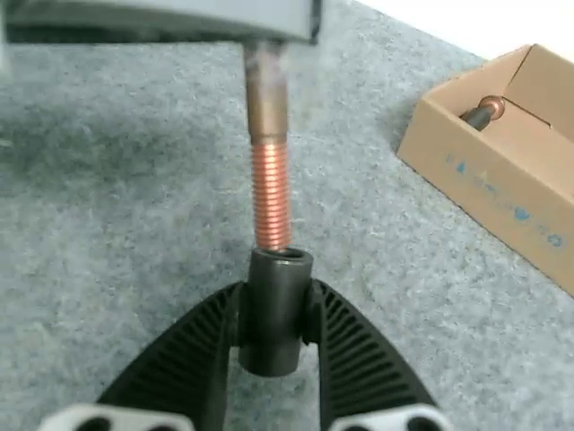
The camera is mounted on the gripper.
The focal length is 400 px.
Q: Next, the distance between the black sleeve at (275, 306) and the spot at (557, 189). Use inches. Use a full sentence.
A: The black sleeve at (275, 306) and the spot at (557, 189) are 7.1 inches apart.
Q: Is it more than 2 inches from the camera to the spot at (132, 384)? True or false?
A: true
Q: How much farther off is the spot at (191, 265) than the black sleeve at (275, 306) in inches? Use a full sentence.
A: In this image, the spot at (191, 265) is behind the black sleeve at (275, 306) by roughly 3.6 inches.
Q: which is nearer, the spot at (304, 333) or the spot at (221, 163)
Use a full sentence.
A: Weighing the spot at (304, 333) against the spot at (221, 163) for camera distance, the nearer is the spot at (304, 333).
Q: Work out how far the spot at (304, 333) is from the spot at (132, 384). Use inches. Use a full sentence.
A: The real-world distance between the spot at (304, 333) and the spot at (132, 384) is approximately 2.2 inches.
